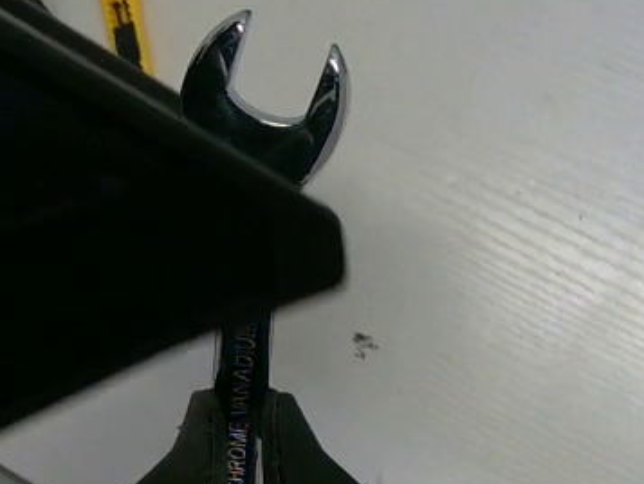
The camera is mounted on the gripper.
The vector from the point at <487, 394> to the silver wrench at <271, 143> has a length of 0.157 m.
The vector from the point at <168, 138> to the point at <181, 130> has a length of 0.002 m.
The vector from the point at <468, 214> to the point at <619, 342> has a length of 0.067 m.
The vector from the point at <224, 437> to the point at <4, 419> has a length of 0.038 m.
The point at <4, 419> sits 0.086 m from the camera.
